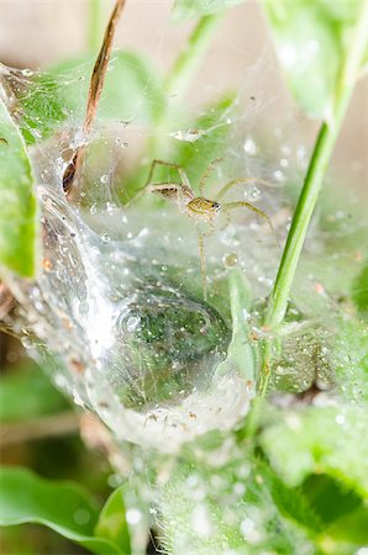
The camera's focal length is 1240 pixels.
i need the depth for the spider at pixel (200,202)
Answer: The distance from the camera to the spider at pixel (200,202) is 29.0 cm.
